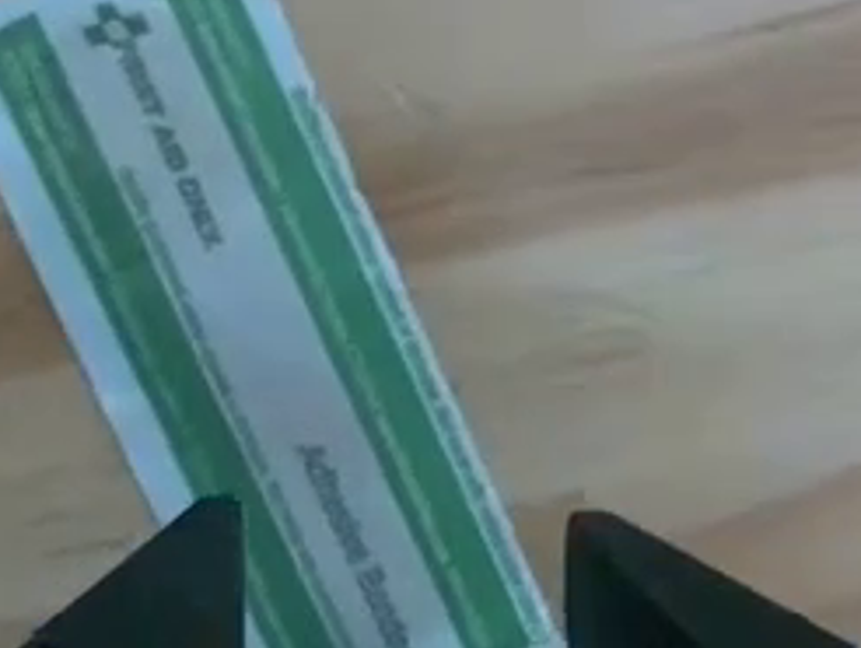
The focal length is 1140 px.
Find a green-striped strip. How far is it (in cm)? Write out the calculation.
Position in the image: (232, 316)
Edge pixels: (99, 404), (396, 271)
Apparent size = √((396 − 99)² + (404 − 271)²) = 325 px
Real size ≈ 3.5 cm
Depth = focal length × real size ÷ apparent size = 1140 × 3.5 ÷ 325 = 12.3 cm
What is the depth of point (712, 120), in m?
0.117
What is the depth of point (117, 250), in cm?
12.1
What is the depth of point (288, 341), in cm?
12.2
